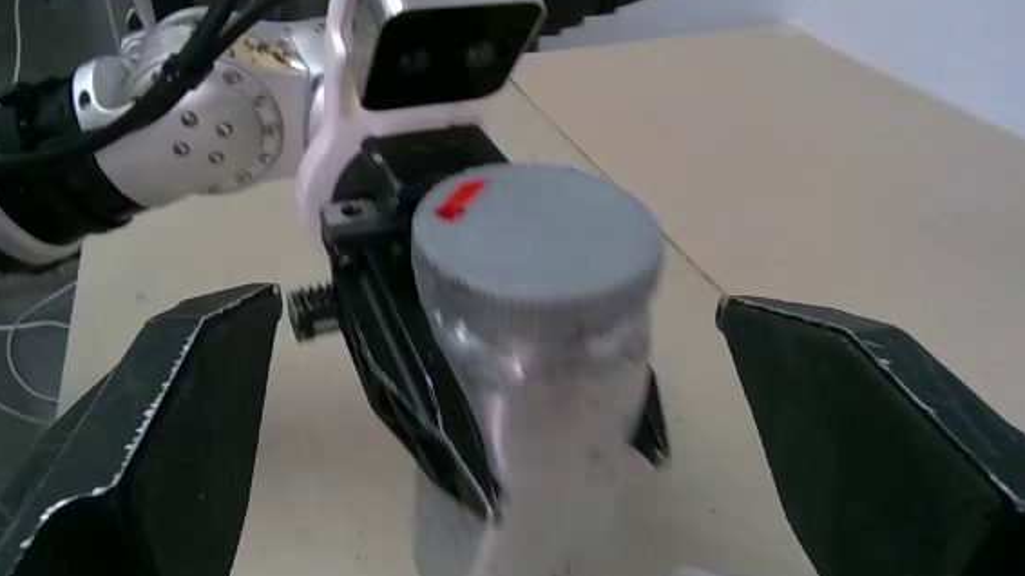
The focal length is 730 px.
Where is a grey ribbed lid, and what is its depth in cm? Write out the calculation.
Location: (529, 250)
Endpoints: (413, 251), (661, 251)
Apparent size = 661 − 413 = 248 px
True size ≈ 4.5 cm
Depth = focal length × true size ÷ apparent size = 730 × 4.5 ÷ 248 = 13.2 cm
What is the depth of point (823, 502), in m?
0.08
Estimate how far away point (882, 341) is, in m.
0.07
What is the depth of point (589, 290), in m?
0.12
